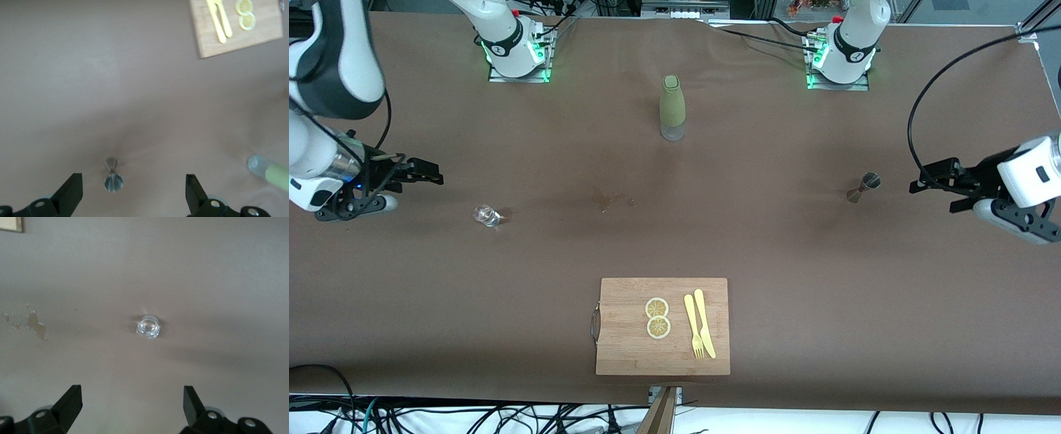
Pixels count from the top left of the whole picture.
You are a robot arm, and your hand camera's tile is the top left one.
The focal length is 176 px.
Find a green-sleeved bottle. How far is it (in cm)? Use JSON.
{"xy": [271, 171], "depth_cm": 59.7}
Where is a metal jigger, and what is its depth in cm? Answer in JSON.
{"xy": [113, 177], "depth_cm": 44.4}
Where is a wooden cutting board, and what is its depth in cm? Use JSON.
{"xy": [252, 40], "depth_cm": 59.1}
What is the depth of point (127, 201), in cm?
57.6
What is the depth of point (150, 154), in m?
0.573
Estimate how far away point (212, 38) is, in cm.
55.1
